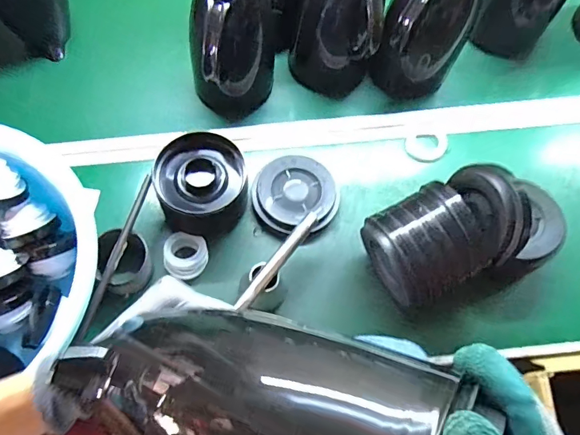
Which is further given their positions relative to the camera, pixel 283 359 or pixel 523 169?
pixel 523 169

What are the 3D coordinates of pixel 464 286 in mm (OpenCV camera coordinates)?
(200, 80, 547)

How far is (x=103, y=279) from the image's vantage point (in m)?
0.515

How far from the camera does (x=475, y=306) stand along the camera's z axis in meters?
0.608

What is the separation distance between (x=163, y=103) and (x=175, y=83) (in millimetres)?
43

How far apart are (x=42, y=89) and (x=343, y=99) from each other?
0.522m

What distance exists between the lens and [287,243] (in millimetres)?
555

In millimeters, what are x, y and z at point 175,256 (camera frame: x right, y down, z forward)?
(-158, 53, 583)

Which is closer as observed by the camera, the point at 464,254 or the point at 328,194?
the point at 464,254

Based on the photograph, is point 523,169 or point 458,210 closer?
point 458,210

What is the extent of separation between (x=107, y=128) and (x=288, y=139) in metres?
0.356

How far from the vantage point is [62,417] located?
0.276 meters

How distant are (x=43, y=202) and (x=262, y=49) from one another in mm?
372

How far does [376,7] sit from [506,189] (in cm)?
27.5

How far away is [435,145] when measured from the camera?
71.0 centimetres

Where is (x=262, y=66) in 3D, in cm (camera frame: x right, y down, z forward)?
(-4.5, -22.8, 66.6)

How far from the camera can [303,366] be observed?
428 millimetres

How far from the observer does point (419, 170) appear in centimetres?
70.1

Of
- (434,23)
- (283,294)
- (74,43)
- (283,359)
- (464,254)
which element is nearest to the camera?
(283,359)

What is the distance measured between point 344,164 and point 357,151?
3.2 centimetres

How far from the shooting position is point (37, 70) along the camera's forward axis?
2.348ft

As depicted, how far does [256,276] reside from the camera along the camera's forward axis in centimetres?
54.2

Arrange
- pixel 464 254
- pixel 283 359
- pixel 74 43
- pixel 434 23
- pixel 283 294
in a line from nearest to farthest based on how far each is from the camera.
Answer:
pixel 283 359
pixel 464 254
pixel 283 294
pixel 434 23
pixel 74 43
